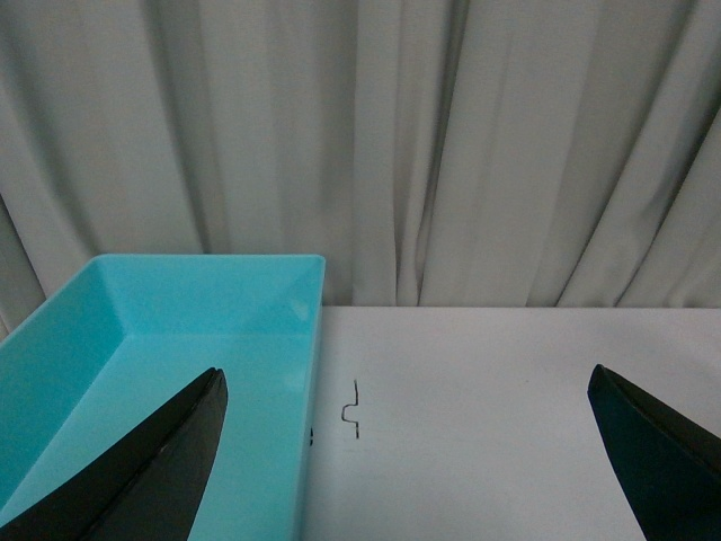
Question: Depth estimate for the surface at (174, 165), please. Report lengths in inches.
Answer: roughly 17.5 inches

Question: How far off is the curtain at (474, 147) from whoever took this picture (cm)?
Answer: roughly 43.7 centimeters

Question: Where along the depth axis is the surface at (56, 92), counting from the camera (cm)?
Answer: roughly 42.1 centimeters

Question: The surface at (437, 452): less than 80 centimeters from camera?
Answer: yes

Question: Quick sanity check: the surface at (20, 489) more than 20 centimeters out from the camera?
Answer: yes

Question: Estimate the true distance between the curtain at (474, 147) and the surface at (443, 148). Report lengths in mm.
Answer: roughly 30 millimeters

